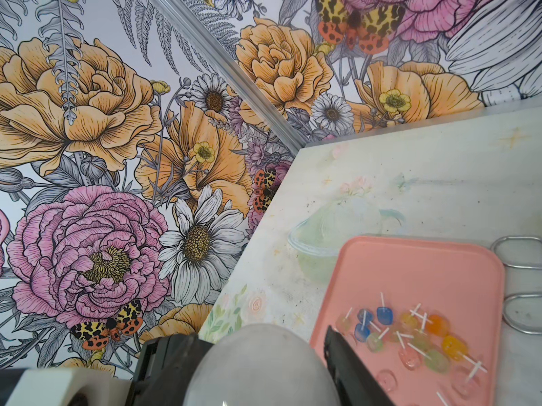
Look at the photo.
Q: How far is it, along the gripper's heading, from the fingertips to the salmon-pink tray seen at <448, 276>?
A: 18 cm
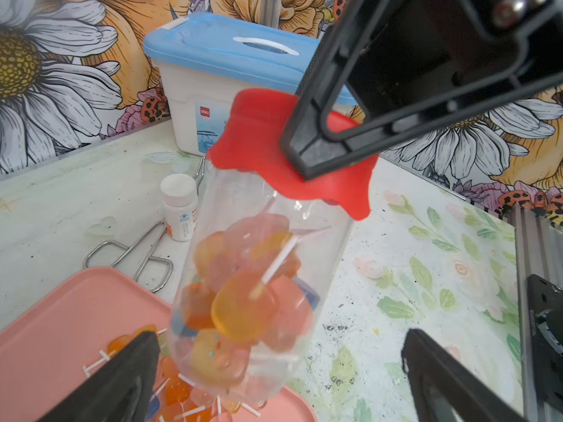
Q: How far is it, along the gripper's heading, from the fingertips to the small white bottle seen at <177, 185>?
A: 23 cm
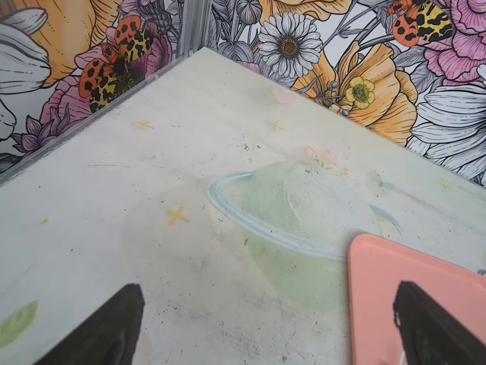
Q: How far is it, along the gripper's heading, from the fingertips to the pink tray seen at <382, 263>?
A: 17 cm
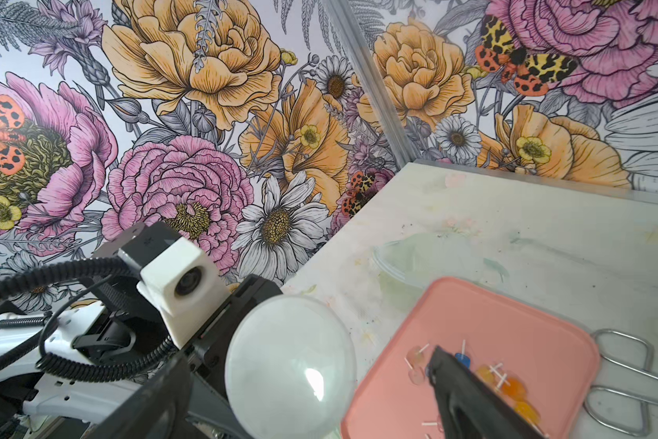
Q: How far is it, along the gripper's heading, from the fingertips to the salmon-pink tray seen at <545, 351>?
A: 17 cm
